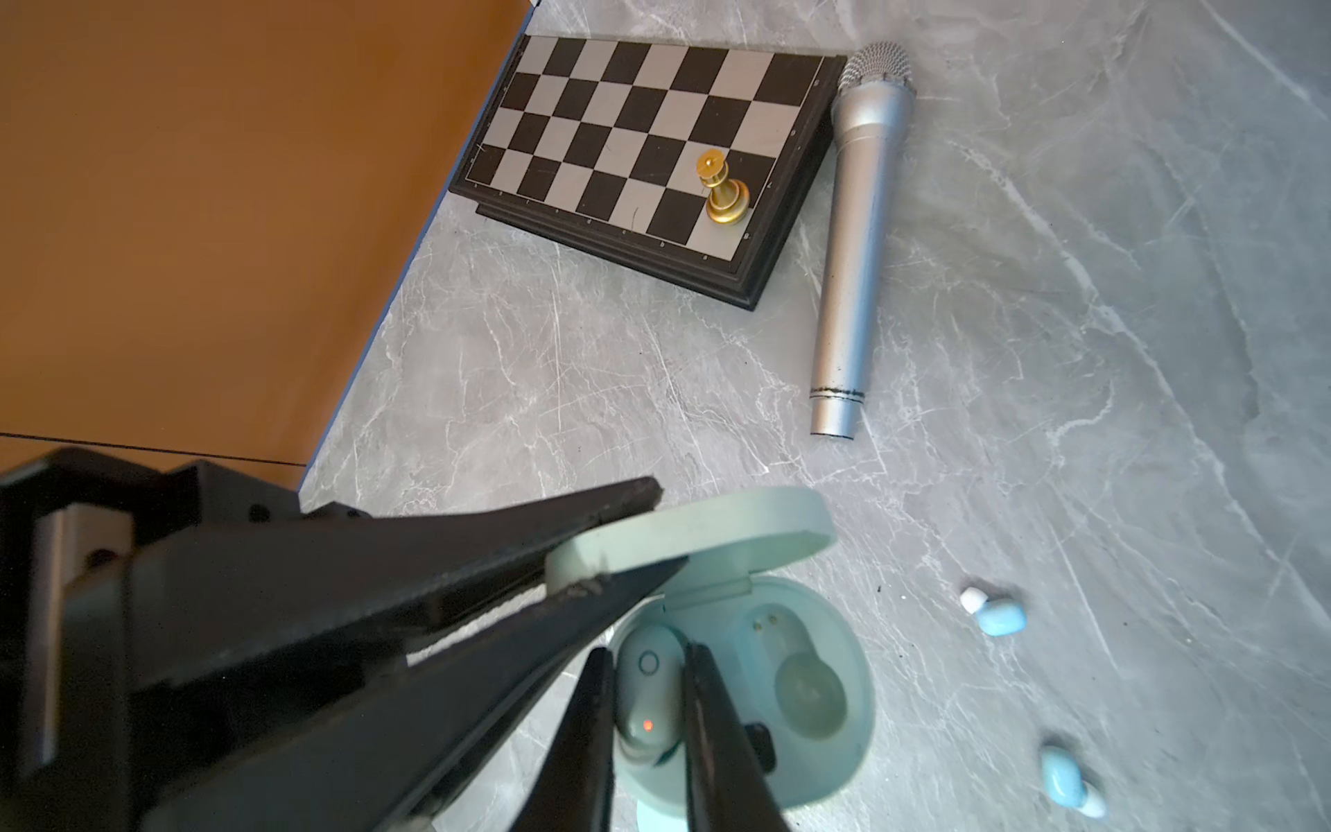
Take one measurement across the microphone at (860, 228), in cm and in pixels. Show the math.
Physical size: about 22.8 cm
Edges: (840, 436), (879, 43)
Size in pixels = sqrt((879 - 840)^2 + (436 - 43)^2) = 395 px
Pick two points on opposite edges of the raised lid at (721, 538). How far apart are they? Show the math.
Physical size: about 5.3 cm
Edges: (545, 576), (830, 516)
Size in pixels = sqrt((830 - 545)^2 + (576 - 516)^2) = 291 px
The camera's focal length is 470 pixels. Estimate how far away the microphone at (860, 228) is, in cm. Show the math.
Distance from the camera = focal length * physical size / size in pixels = 470 * 22.8 / 395 = 27.1 cm
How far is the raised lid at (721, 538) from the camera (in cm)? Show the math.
Distance from the camera = focal length * physical size / size in pixels = 470 * 5.3 / 291 = 8.6 cm
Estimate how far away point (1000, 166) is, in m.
0.29
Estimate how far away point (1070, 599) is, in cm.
23.3
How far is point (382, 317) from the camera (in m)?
0.55
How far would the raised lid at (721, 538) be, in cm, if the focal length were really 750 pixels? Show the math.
Distance from the camera = focal length * physical size / size in pixels = 750 * 5.3 / 291 = 13.7 cm
